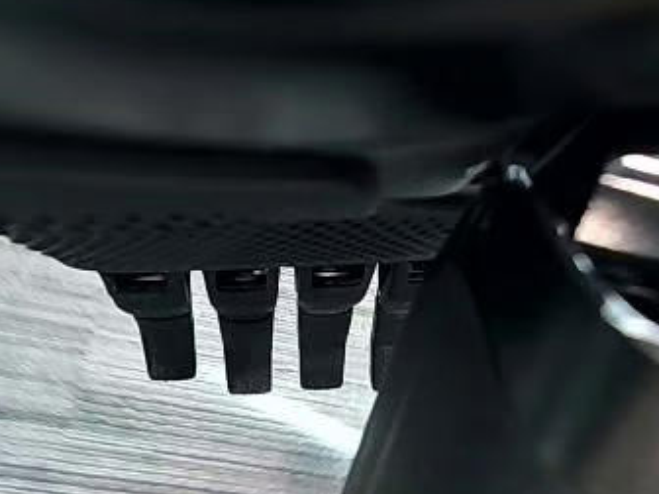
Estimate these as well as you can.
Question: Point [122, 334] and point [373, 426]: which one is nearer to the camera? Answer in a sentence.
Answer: Comparing point [122, 334] and point [373, 426], the smaller distance from the camera belongs to point [373, 426].

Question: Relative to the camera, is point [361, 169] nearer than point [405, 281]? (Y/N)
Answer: Y

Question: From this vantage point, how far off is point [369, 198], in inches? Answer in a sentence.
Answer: In this image, the depth of point [369, 198] is roughly 2.8 in.

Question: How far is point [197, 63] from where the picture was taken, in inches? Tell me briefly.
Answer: The depth at point [197, 63] is 2.1 in.

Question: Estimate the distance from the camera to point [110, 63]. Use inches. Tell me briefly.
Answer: The depth of point [110, 63] is 2.1 in.

